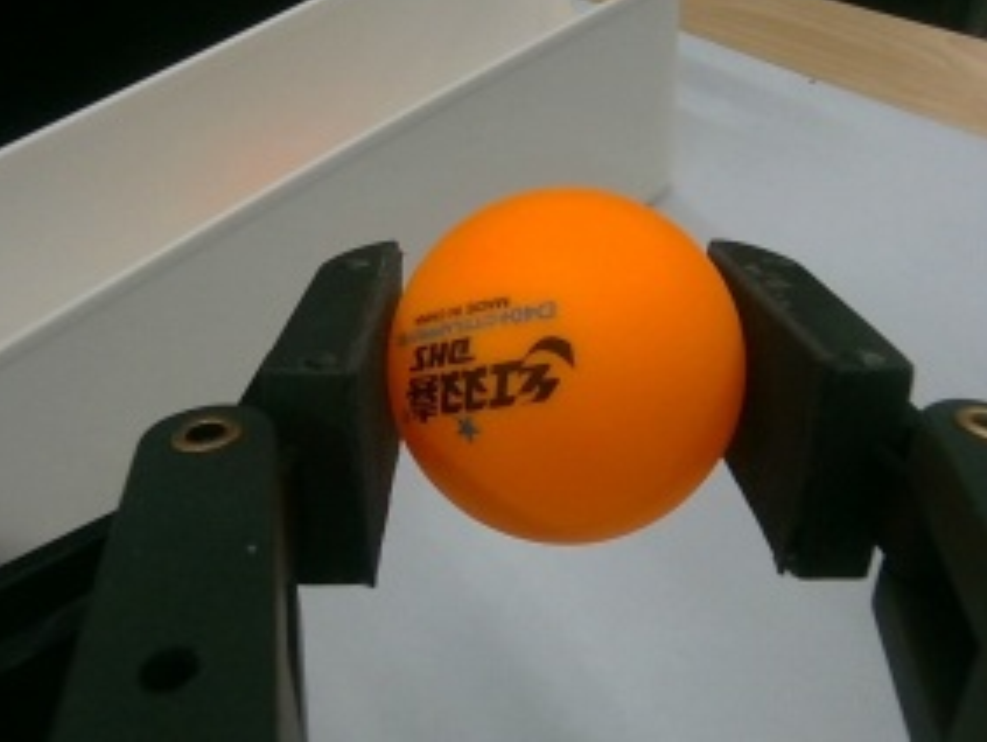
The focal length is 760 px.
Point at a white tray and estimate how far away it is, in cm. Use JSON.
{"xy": [138, 320], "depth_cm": 18.8}
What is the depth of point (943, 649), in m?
0.067
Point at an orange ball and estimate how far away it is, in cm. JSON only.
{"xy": [568, 355], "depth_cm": 7.7}
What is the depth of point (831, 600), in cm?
19.1
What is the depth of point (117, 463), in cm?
20.8
